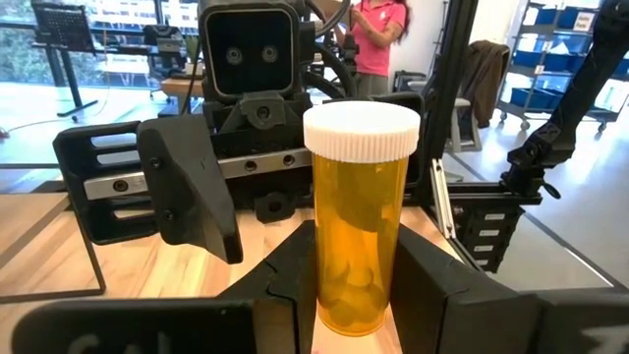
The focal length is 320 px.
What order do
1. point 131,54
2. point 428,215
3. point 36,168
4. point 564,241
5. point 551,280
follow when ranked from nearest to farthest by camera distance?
point 428,215, point 551,280, point 564,241, point 36,168, point 131,54

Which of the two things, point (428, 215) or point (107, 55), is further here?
point (107, 55)

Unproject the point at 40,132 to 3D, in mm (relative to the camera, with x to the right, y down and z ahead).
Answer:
(-2675, -461, 3038)

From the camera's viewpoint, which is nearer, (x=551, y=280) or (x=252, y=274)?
(x=252, y=274)

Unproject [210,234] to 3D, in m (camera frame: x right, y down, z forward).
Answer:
(-0.038, 0.019, 0.113)

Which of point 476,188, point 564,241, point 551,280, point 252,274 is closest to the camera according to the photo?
point 252,274

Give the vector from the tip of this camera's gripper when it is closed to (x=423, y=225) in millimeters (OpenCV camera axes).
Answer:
(190, 68, 495)

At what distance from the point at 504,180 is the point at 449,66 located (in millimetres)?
346

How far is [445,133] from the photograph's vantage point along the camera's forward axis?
1.960 ft

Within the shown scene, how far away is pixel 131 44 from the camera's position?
3.409 m

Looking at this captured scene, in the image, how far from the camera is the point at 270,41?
0.543 ft

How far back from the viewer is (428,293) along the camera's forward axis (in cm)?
6.7

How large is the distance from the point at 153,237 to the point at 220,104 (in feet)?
1.425

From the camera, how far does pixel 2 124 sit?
3049mm

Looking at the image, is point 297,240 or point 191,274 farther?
point 191,274

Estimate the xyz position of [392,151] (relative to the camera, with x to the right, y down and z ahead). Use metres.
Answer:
(0.017, -0.006, 0.071)

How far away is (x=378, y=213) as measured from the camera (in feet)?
0.258

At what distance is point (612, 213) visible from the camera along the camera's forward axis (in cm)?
252.1

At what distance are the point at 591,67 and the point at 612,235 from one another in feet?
7.749

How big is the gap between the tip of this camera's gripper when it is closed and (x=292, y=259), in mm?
37

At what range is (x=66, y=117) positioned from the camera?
10.932ft

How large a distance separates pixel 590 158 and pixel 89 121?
5559 millimetres

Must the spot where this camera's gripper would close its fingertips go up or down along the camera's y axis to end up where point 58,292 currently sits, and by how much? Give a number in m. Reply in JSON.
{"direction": "down", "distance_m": 0.126}

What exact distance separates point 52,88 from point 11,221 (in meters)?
4.569

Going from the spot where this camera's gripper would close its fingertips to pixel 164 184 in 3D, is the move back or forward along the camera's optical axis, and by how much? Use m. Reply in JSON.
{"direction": "forward", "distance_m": 0.031}

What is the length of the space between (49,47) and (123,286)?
408.6cm

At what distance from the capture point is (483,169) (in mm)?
2990
